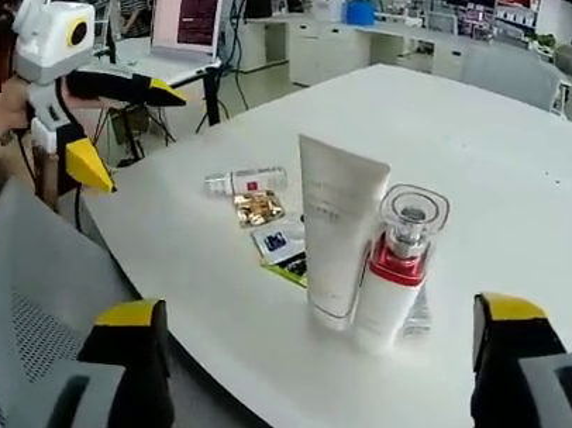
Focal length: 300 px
viewer distance to the monitor near (192, 7)	54.2 cm
the surface at (341, 21) distance to camera	242.8 cm
distance the surface at (398, 373) to the white tube near (341, 231)	15.4 cm
